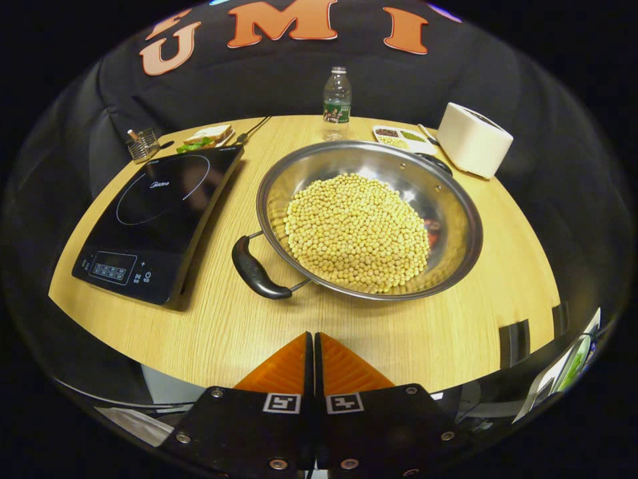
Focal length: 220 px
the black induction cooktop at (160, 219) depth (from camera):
229 millimetres
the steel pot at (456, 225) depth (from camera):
227 millimetres
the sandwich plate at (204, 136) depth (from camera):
401 millimetres
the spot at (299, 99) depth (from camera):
572 millimetres
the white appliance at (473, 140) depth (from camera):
322 millimetres
